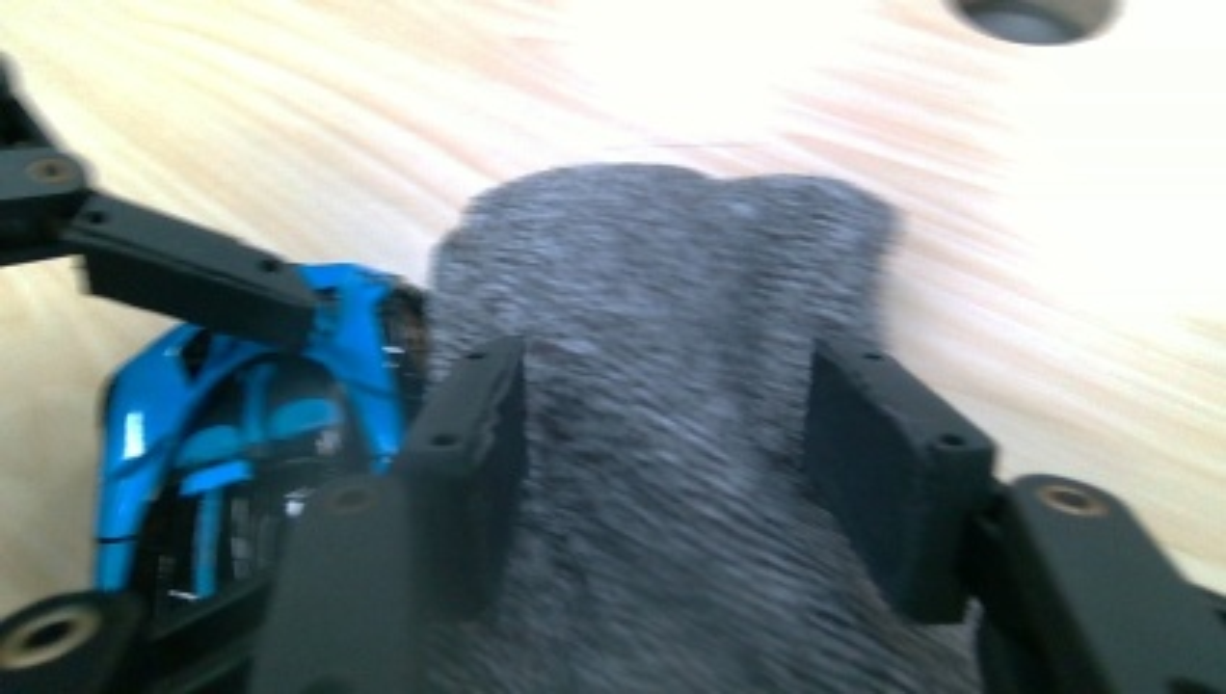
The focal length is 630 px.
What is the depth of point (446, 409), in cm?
7.8
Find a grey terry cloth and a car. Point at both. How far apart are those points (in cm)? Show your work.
Grey terry cloth: pixel (669, 279), depth ≈ 12.8 cm
Car: pixel (241, 417), depth ≈ 12.7 cm
Gap across the image ≈ 9.1 cm
Depth gap = 12.8 - 12.7 = 0.1 cm
Distance = √(gap across the image² + depth gap²) = √(9.1² + 0.1²) = 9.1 cm
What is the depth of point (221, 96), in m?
0.22
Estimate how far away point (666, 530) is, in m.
0.10
